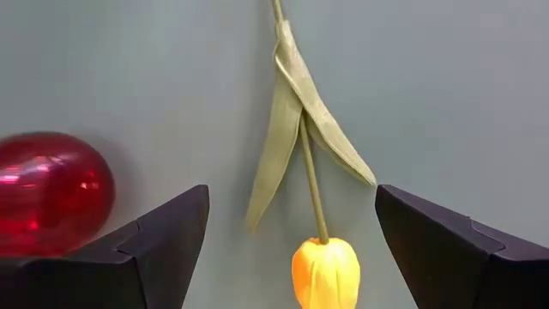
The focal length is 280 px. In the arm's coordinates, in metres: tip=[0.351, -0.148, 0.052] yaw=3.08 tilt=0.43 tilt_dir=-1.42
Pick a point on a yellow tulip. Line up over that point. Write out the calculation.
Yellow tulip: pixel (324, 274)
Where the gripper would land: (301, 189)
Gap right in the image: about 0.013 m
Gap up in the image: about -0.042 m
Image right, in the arm's axes = (cos(yaw), sin(yaw)) = (cos(3.08), sin(3.08)) = (-0.998, 0.062)
Image up, in the arm's axes = (-sin(yaw), cos(yaw)) = (-0.062, -0.998)
Move = gap right * image right + gap up * image up = 0.013 * (-0.998, 0.062) + (-0.042) * (-0.062, -0.998) = (-0.010, 0.043) m
Goal = tip + move = (0.351, -0.148) + (-0.010, 0.043) = (0.341, -0.105) m
Length of the move = sqrt((-0.010)^2 + 0.043^2) = 0.044 m
Lined up before the move (within 0.02 m)? 0.044 >= 0.02, so no
